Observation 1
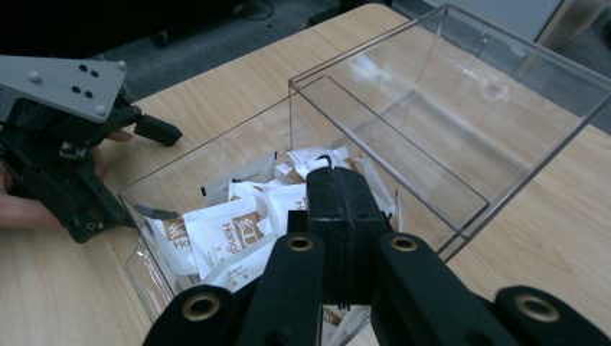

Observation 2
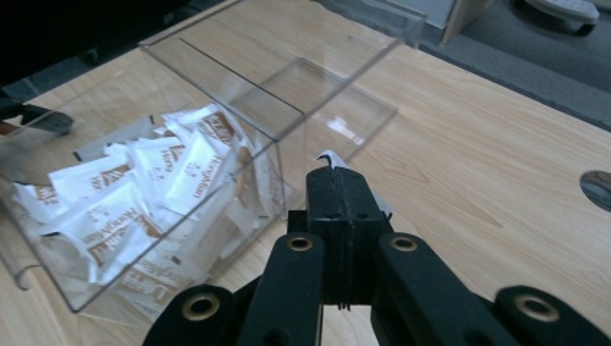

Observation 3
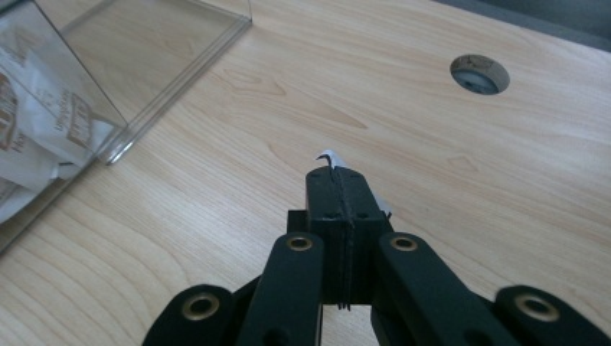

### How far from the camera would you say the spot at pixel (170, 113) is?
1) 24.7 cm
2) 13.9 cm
1)

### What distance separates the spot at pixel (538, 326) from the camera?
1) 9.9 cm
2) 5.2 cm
2)

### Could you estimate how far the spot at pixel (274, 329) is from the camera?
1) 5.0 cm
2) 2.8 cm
1)

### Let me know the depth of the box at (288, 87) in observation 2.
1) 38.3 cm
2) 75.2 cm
1)

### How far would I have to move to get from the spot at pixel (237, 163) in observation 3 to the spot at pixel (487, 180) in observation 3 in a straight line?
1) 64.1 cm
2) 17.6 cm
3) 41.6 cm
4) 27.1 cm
2)

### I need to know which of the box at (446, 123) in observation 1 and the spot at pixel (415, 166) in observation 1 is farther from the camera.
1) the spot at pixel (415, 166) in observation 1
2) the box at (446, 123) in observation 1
2)

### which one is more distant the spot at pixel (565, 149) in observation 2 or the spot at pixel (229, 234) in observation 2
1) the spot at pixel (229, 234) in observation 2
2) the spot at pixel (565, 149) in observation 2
2)

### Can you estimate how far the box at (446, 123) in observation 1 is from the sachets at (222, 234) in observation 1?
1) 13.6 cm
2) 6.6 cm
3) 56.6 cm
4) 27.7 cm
4)

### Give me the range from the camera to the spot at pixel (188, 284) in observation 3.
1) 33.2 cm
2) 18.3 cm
2)

